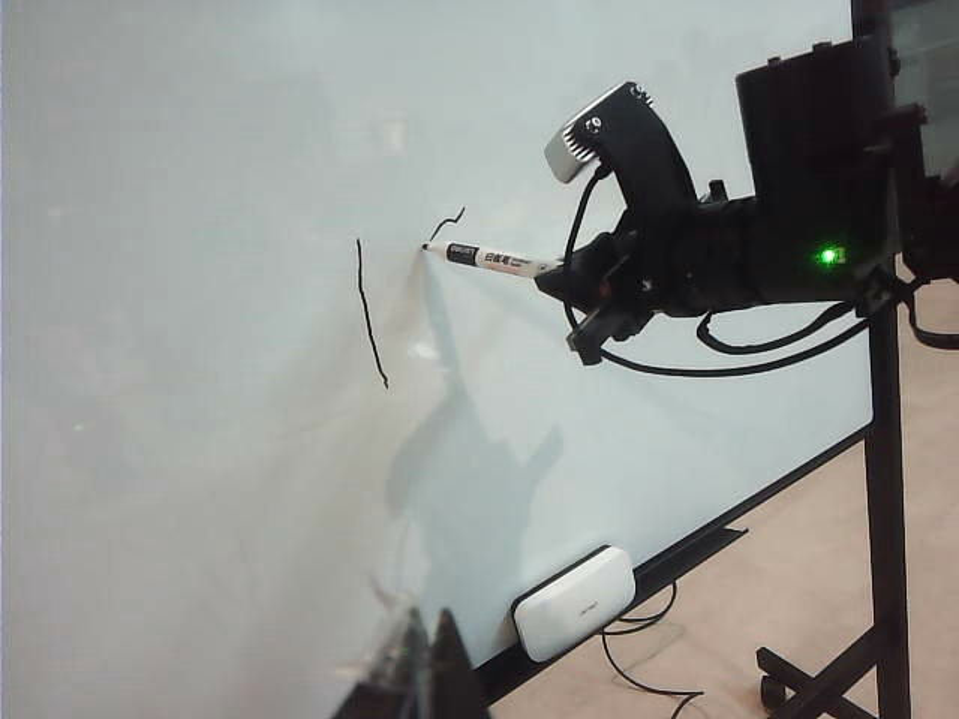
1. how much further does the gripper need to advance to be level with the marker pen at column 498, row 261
38.9 cm more.
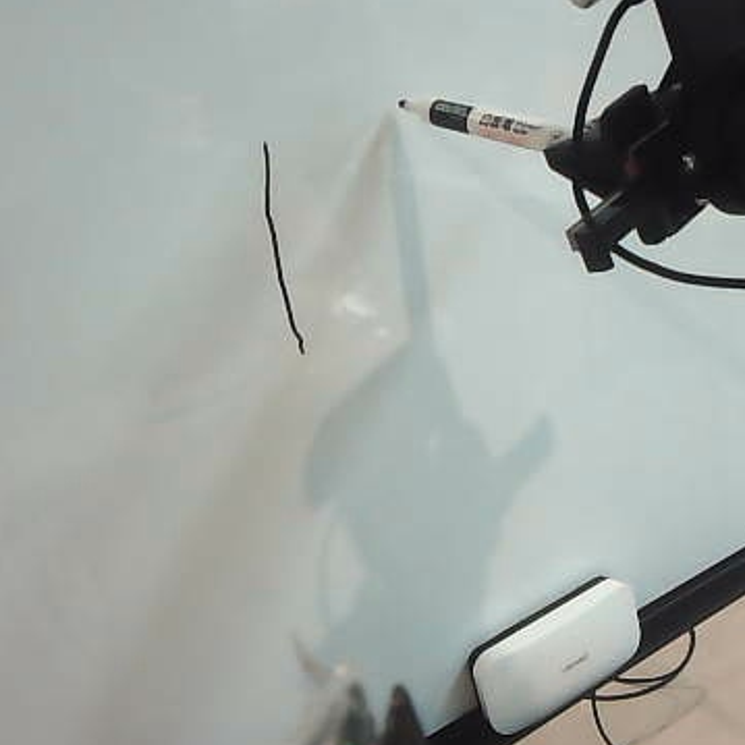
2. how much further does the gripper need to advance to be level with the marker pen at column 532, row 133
37.8 cm more.
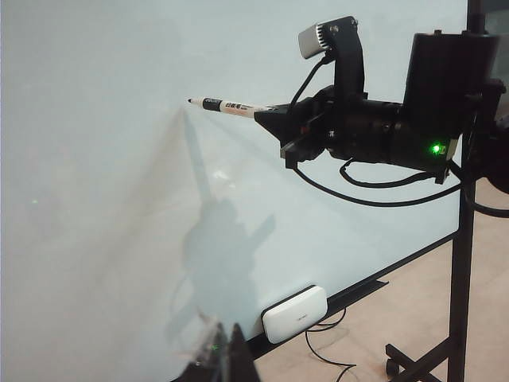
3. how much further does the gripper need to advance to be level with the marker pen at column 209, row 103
40.7 cm more.
